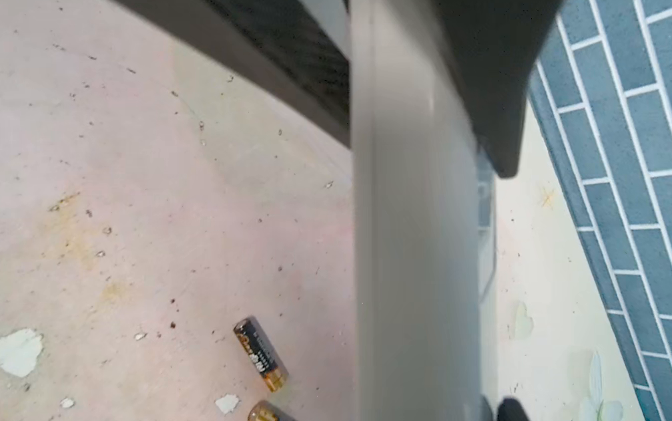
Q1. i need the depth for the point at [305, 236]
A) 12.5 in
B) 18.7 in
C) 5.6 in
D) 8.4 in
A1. A)

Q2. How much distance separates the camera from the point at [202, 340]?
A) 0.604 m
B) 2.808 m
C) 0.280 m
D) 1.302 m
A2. C)

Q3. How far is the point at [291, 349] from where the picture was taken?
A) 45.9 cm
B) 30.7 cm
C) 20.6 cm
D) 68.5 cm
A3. B)

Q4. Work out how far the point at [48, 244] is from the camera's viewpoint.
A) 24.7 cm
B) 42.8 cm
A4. A)

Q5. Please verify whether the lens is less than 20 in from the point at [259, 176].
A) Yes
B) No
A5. A)

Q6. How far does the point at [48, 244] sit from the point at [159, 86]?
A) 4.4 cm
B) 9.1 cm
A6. B)

